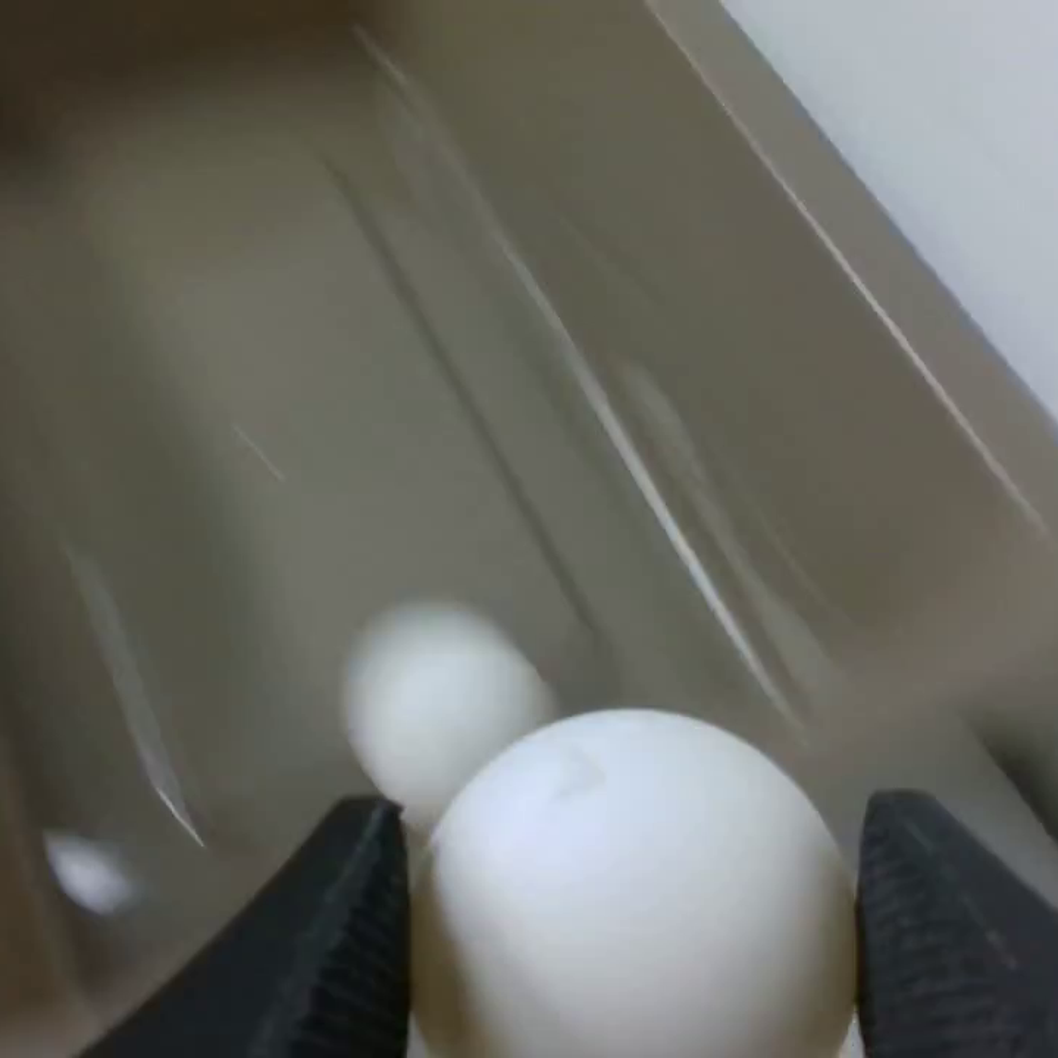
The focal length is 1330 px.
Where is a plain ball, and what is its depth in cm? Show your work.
Pixel: (635, 894)
Edges: (416, 883), (850, 883)
Apparent size = 850 - 416 = 434 px
Physical size: about 3.6 cm
Depth = focal length * physical size / apparent size = 1330 * 3.6 / 434 = 11.0 cm
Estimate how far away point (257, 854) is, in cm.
28.2
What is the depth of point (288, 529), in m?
0.325
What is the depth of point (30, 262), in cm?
36.7
